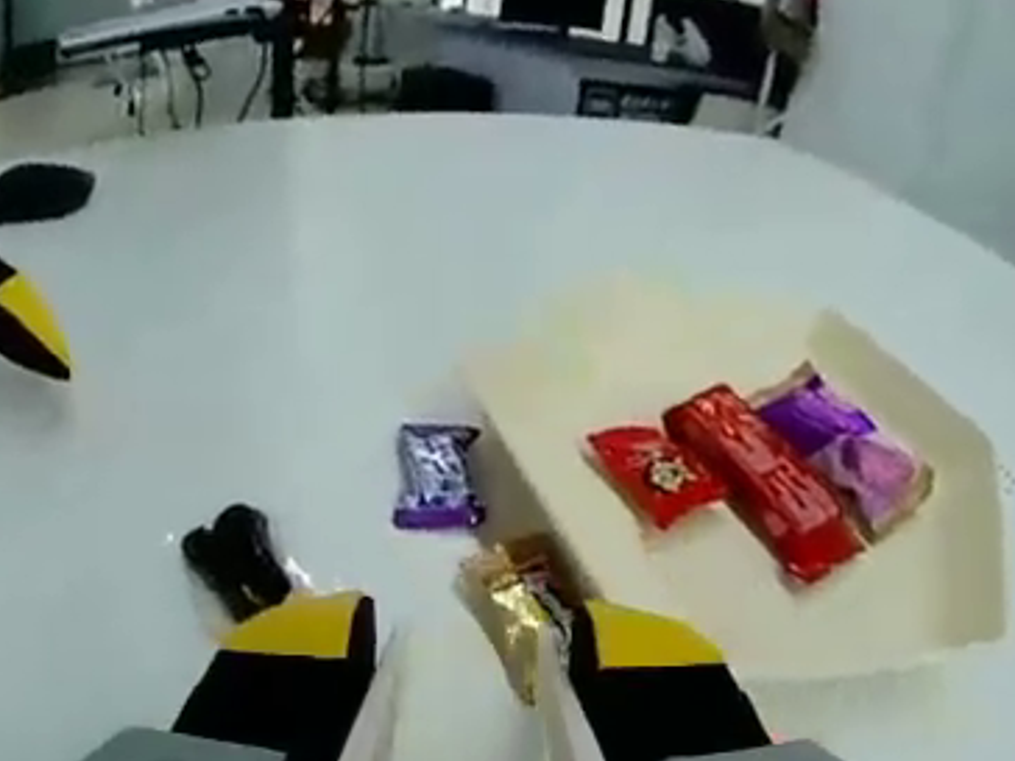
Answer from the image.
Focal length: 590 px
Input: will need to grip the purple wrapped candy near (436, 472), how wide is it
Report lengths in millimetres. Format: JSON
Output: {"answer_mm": 23}
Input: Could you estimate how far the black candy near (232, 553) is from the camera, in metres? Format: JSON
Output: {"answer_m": 0.145}
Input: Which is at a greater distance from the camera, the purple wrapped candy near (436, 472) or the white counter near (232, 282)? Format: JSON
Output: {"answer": "white counter"}
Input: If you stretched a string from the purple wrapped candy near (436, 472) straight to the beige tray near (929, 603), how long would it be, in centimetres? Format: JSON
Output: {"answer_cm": 17.3}
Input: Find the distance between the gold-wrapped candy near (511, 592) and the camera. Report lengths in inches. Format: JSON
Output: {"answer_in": 5.7}
